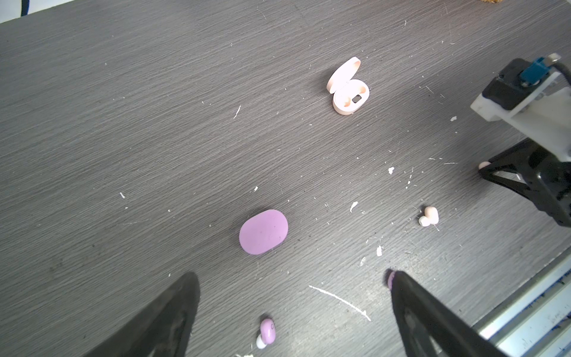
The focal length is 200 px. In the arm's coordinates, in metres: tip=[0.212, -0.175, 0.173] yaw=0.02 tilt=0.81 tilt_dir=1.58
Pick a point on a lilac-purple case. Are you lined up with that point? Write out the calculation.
Lilac-purple case: at (264, 229)
Spot straight below the gripper: (288, 262)
Offset right in the image ≈ -0.028 m
Offset up in the image ≈ 0.035 m
Image right, in the arm's axes = (cos(yaw), sin(yaw)) = (cos(0.02), sin(0.02)) = (1.000, 0.020)
Image up, in the arm's axes = (-sin(yaw), cos(yaw)) = (-0.020, 1.000)
Move = offset right × image right + offset up × image up = -0.028 × (1.000, 0.020) + 0.035 × (-0.020, 1.000) = (-0.029, 0.034) m
New position = tip + move = (0.212, -0.175) + (-0.029, 0.034) = (0.183, -0.141) m
Length of the move = √((-0.029)² + 0.034²) = 0.045 m
Lined up (within 0.02 m)? 0.045 ≥ 0.02, so no
